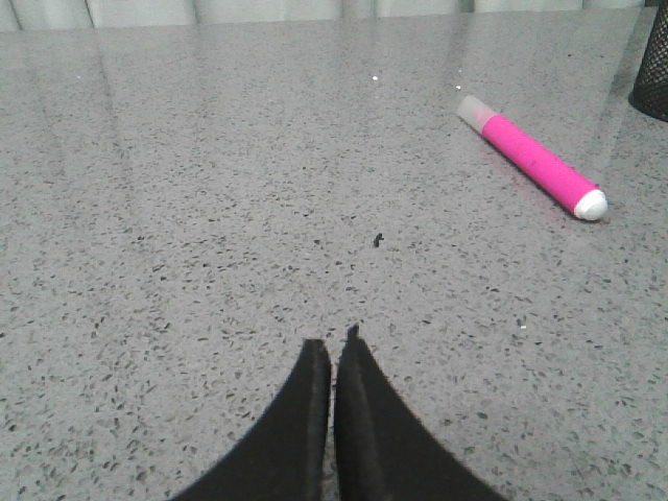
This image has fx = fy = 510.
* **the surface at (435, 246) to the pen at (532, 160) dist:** 86 mm
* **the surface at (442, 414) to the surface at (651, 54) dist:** 307 mm
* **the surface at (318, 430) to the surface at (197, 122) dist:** 297 mm
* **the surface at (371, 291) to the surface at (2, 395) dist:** 130 mm
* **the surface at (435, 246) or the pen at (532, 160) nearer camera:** the surface at (435, 246)
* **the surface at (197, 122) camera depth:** 343 mm
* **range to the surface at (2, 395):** 166 mm
